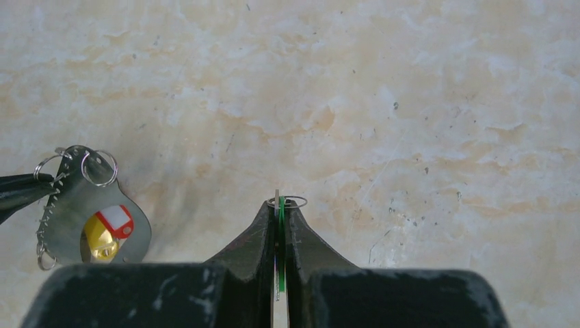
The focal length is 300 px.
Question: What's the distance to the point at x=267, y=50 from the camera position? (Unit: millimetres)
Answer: It's 258 millimetres away.

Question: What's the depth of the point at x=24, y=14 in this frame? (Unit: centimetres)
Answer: That's 29.8 centimetres.

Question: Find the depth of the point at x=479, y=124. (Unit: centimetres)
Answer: It's roughly 22.8 centimetres from the lens.

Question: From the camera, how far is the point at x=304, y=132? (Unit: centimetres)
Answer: I'd estimate 24.6 centimetres.

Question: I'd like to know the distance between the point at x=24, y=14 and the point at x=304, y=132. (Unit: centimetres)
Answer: approx 31.4 centimetres

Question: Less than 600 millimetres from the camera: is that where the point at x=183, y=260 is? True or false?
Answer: true

